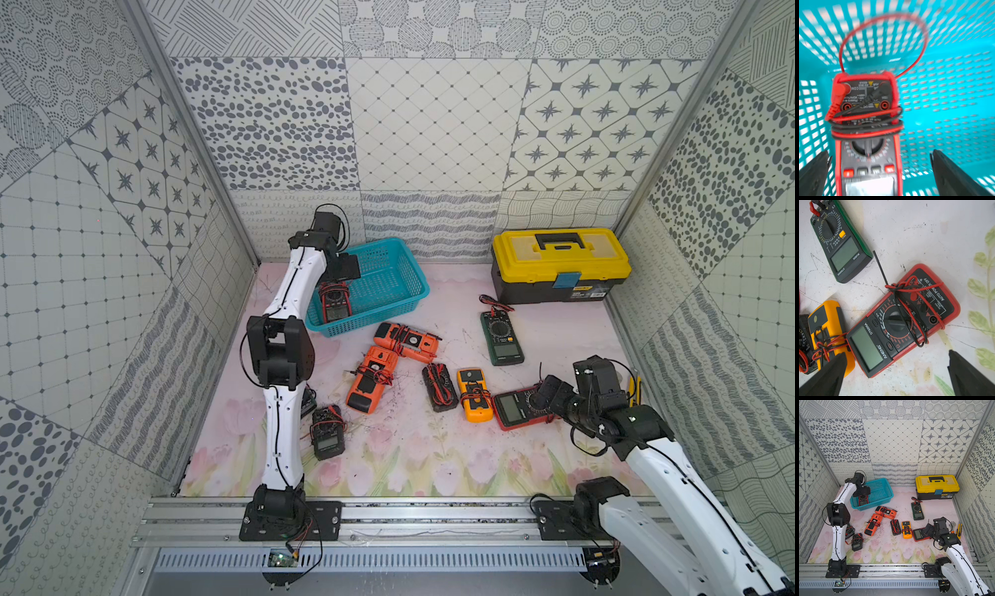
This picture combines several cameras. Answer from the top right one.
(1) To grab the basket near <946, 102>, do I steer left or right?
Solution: Right, that's it.
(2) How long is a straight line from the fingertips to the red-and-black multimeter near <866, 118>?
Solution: Distance is 4 centimetres.
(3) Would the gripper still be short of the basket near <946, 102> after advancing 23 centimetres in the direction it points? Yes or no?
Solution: no
